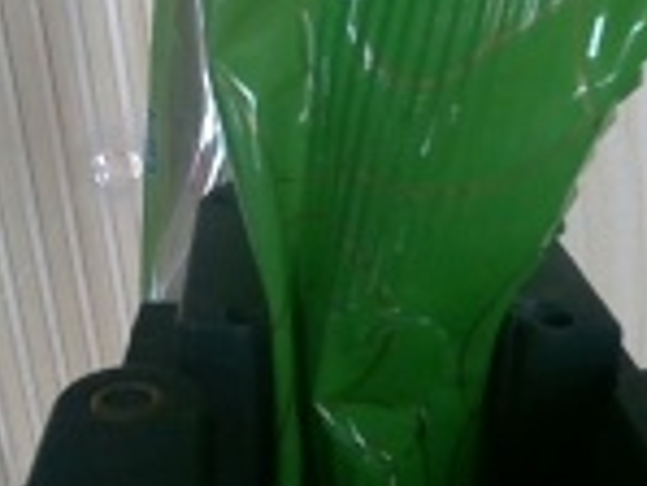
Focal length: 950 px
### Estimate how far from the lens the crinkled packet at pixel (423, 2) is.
6.6 centimeters

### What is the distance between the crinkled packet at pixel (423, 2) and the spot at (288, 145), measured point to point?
1.5 centimeters

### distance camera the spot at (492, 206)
7.3 centimeters

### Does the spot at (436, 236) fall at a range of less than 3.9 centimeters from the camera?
no

